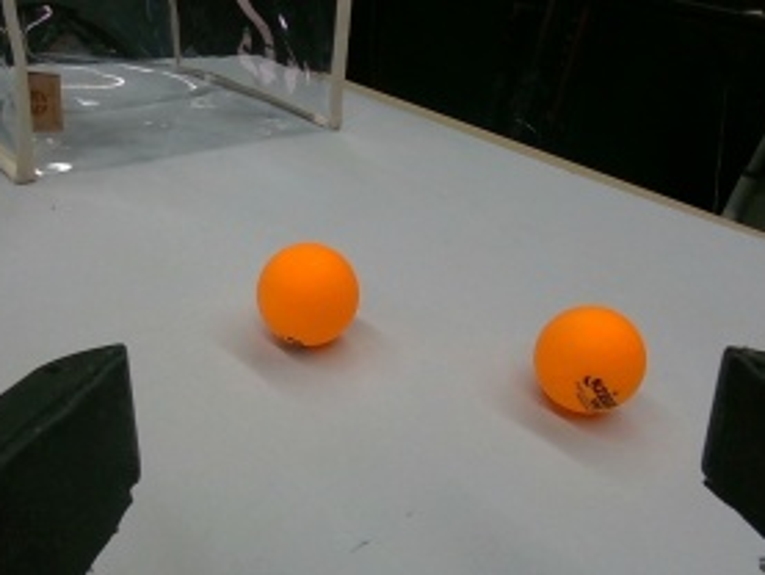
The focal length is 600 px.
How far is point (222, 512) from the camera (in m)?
0.173
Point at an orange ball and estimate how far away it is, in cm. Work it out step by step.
Position in the image: (592, 349)
Edges: (534, 359), (644, 359)
Size in the image = 644 − 534 = 110 px
Physical size ≈ 3.8 cm
Depth = focal length × physical size / size in the image = 600 × 3.8 / 110 = 20.7 cm
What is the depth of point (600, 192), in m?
0.449
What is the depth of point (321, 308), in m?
0.222
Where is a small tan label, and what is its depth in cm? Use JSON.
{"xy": [42, 81], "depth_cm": 31.6}
